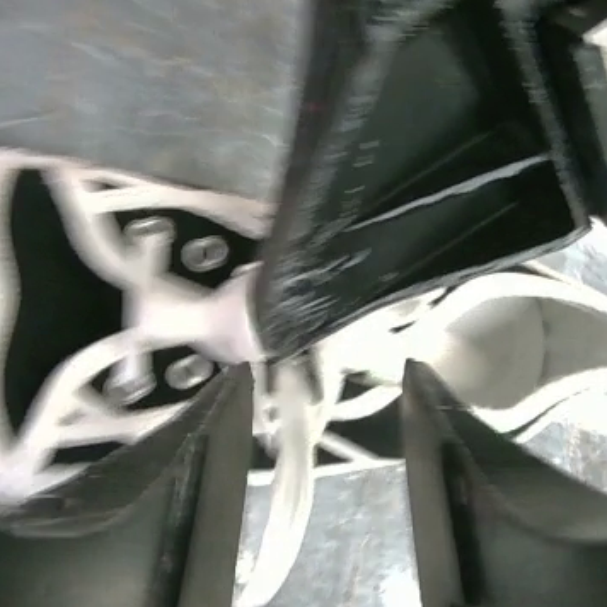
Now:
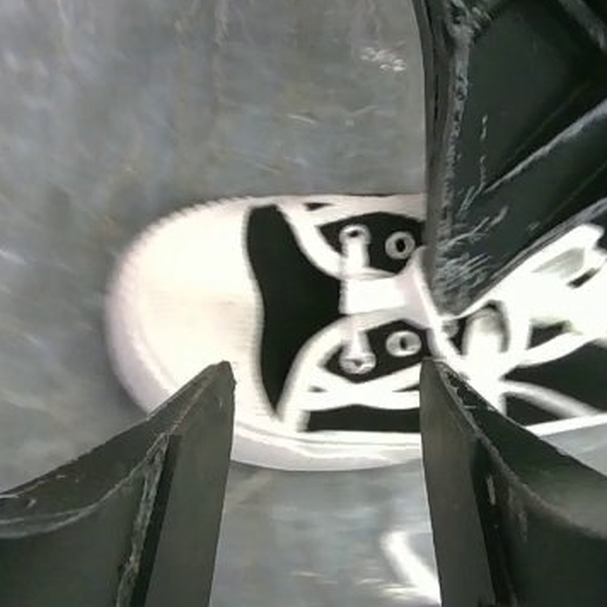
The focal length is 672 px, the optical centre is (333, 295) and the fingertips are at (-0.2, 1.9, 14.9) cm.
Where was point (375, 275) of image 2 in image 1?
[172, 285]
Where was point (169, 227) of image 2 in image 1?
out of view
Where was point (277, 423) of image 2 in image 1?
[12, 456]
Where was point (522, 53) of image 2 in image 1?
[433, 79]
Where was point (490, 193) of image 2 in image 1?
[355, 231]
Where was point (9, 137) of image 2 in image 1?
out of view
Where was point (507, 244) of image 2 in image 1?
[357, 291]
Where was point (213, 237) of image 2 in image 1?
out of view
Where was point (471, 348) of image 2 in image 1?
[279, 390]
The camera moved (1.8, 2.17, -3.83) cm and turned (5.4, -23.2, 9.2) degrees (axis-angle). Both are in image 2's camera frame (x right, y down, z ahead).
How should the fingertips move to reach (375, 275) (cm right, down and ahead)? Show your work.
Same point in image 1: (172, 285)
Lens distortion: small
Without the rotation = (172, 285) rotated by (-5.4, 23.2, -9.2) degrees = (453, 352)
Disparity in x = 453 - 375 = 78 px
Pixels from centre = 453 - 333 = 120 px
Depth = (focal length · move right - pixels from centre · move ahead) / disparity = (672 · 1.8 - 120 · (-3.83)) / 78 = (1209.6 - (-459.6)) / 78 = 1669.2 / 78 = 21.4 cm
Right of the camera = (x - centre x) · depth / focal length = (375 - 333) · 21.4 / 672 = 1.3 cm
Down from the camera = (y - centre y) · depth / focal length = (275 - 295) · 21.4 / 672 = -0.6 cm
Offset = (right, down, depth) - fingertips = (1.3, -0.6, 21.4) - (-0.2, 1.9, 14.9) = (1.5, -2.5, 6.5) cm
Between the fingers? no
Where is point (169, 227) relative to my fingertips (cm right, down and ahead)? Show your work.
Same point in image 1: out of view, so can't triangulate
Estimated depth ≈ 22.0 cm
Right of the camera = (x - centre x) · depth / focal length = (169 - 333) · 22.0 / 672 = -5.4 cm
Down from the camera = (y - centre y) · depth / focal length = (227 - 295) · 22.0 / 672 = -2.2 cm
Offset = (right, down, depth) - fingertips = (-5.4, -2.2, 22.0) - (-0.2, 1.9, 14.9) = (-5.2, -4.1, 7.1) cm
Between the fingers? no
